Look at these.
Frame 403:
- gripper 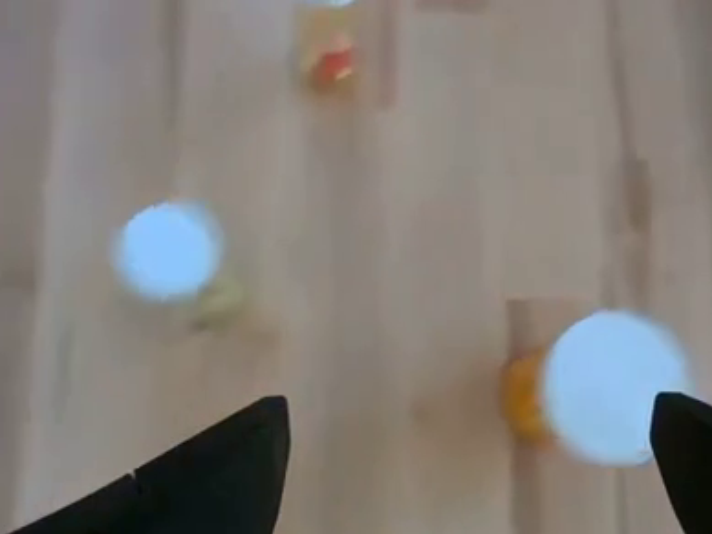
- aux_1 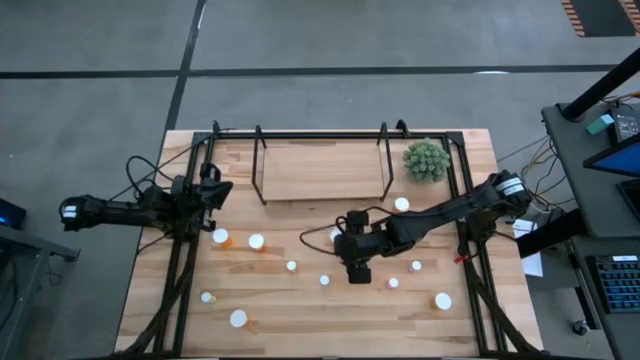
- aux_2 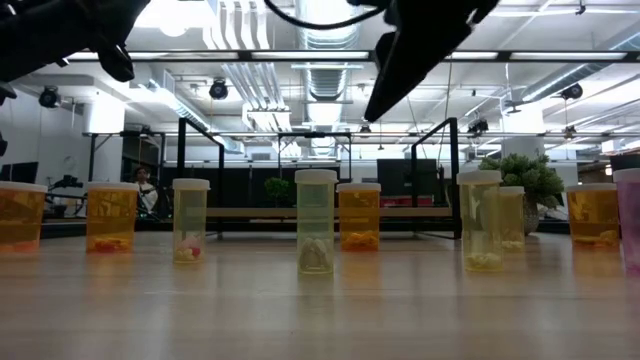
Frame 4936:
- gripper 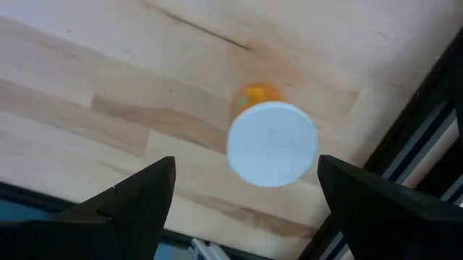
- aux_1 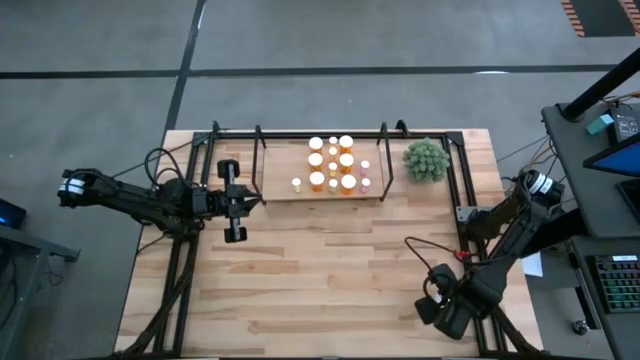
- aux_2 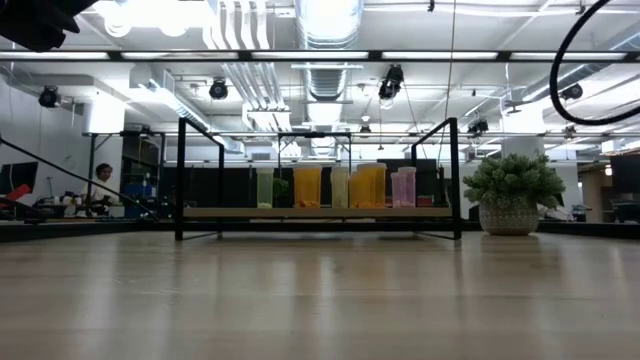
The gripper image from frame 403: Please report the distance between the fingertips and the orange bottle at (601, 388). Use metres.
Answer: 0.073 m
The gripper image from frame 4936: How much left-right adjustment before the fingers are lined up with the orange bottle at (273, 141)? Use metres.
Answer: right 0.009 m
